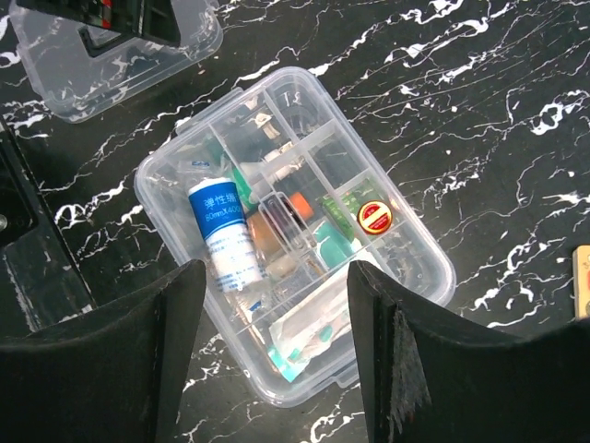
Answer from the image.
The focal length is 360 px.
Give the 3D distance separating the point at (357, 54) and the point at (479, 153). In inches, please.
6.8in
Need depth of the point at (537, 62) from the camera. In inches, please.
15.3in
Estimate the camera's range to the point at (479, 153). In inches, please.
15.0in
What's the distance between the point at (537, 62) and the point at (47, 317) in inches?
23.8in
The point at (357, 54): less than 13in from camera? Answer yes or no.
no
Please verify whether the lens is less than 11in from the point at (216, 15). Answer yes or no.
no
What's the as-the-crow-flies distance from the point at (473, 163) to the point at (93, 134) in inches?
16.8in
